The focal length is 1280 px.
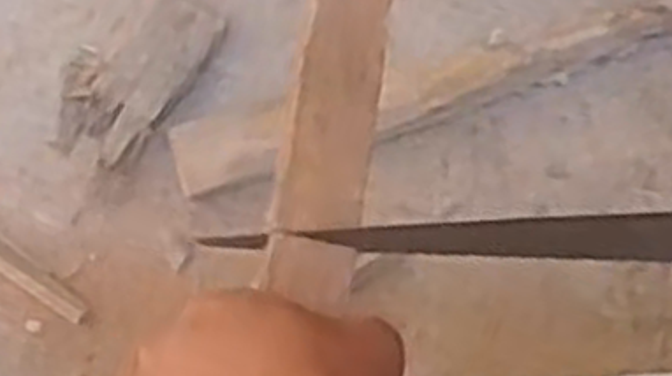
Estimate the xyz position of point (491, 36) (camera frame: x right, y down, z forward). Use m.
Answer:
(0.089, -0.087, 0.744)

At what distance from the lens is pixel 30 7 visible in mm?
765

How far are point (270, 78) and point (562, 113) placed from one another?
170 millimetres

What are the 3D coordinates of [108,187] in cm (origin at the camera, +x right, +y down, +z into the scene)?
(-13.1, -0.1, 72.8)

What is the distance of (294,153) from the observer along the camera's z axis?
48.8 cm

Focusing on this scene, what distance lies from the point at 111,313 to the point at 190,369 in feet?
0.97

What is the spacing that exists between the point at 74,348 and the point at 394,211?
0.20 metres

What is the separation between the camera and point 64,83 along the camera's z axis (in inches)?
28.93

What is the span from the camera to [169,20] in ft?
2.47

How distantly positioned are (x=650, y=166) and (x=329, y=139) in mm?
308

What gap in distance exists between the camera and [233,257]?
0.72m

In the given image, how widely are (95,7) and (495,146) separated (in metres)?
0.25

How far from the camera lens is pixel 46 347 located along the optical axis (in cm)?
68.7

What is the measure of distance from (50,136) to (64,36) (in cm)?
6.6

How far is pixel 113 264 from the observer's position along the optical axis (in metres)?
0.71

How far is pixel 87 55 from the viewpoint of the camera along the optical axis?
0.75 m

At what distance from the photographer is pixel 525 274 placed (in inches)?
28.33

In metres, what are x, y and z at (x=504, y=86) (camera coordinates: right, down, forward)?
(0.096, -0.058, 0.743)
